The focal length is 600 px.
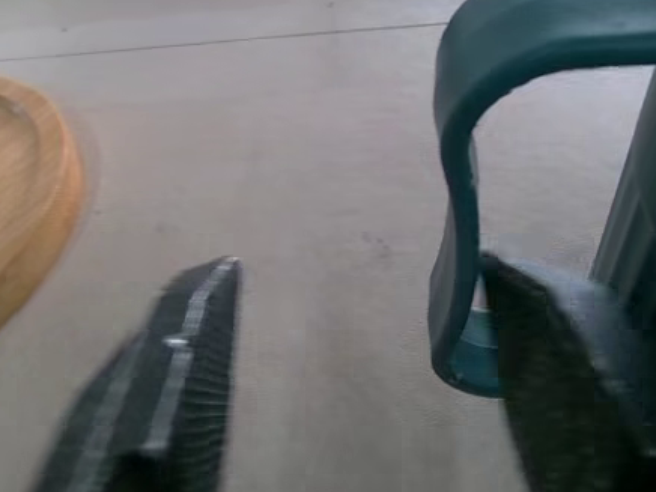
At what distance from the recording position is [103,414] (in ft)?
0.209

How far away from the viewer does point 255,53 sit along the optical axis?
193 mm

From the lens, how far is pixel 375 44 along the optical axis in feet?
0.618

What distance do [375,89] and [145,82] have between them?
0.077 meters

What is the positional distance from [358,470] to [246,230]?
0.064 meters

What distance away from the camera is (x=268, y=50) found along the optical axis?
0.193 metres

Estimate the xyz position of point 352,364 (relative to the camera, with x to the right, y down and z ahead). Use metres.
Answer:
(0.005, 0.024, 0.120)

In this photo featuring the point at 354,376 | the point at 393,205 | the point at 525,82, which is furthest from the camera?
the point at 393,205

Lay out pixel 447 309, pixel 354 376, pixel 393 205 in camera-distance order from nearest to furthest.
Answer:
pixel 447 309 → pixel 354 376 → pixel 393 205

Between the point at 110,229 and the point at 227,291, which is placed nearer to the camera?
the point at 227,291

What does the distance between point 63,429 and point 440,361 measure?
63mm

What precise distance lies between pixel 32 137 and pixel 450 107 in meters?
0.148

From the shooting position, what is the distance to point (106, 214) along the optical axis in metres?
0.156

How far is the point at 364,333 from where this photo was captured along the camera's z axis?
0.124 m

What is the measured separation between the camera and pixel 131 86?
19.0 cm

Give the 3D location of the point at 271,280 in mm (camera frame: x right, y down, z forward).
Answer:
(-13, 8, 136)

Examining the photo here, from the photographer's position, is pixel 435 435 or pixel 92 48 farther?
pixel 92 48

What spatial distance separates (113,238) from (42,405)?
4.5cm

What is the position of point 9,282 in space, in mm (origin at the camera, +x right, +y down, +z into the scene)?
(-76, 9, 139)

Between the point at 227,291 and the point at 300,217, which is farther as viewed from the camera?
the point at 300,217

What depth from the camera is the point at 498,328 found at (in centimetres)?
9.4

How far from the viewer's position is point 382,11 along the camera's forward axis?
0.201m

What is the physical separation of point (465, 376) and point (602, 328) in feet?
0.132
